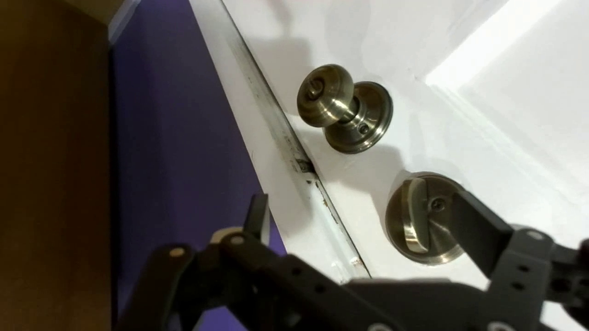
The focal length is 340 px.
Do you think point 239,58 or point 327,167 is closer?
point 327,167

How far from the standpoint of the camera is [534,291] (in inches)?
3.25

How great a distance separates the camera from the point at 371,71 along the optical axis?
0.31 meters

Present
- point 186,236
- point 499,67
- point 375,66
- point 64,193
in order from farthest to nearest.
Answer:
point 64,193 > point 186,236 > point 375,66 > point 499,67

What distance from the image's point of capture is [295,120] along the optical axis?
0.36m

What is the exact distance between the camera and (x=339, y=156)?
305 millimetres

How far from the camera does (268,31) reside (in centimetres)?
45.3

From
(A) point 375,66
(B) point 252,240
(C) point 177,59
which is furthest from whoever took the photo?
(C) point 177,59

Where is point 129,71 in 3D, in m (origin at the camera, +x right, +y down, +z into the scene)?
(-0.389, -0.223, 0.787)

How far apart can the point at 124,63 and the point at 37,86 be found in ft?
0.73

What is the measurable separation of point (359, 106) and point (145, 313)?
238 millimetres

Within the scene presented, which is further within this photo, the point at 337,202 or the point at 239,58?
the point at 239,58

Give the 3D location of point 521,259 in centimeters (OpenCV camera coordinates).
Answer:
(6.3, 2.6, 9.5)

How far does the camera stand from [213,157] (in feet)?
1.46

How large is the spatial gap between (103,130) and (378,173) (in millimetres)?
641

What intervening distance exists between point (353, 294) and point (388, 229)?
172 mm

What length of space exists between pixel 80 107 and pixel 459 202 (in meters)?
0.77

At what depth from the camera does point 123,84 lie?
31.07 inches

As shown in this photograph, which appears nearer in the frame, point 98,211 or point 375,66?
point 375,66

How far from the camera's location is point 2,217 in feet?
1.47

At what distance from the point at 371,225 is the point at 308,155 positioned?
102mm

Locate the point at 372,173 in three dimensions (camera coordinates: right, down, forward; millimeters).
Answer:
(63, 5, 277)

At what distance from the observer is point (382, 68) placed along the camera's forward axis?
30.5 centimetres
